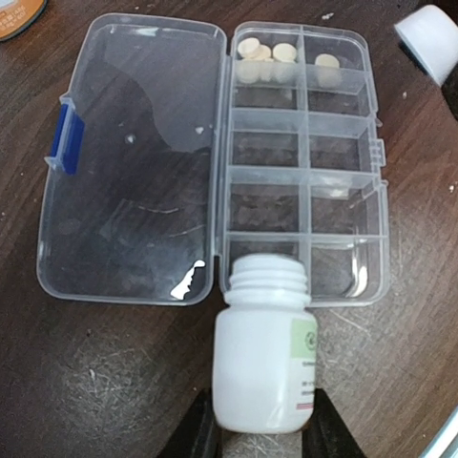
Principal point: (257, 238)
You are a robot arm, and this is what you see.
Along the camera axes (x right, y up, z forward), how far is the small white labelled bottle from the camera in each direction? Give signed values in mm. (1, -33, 73)
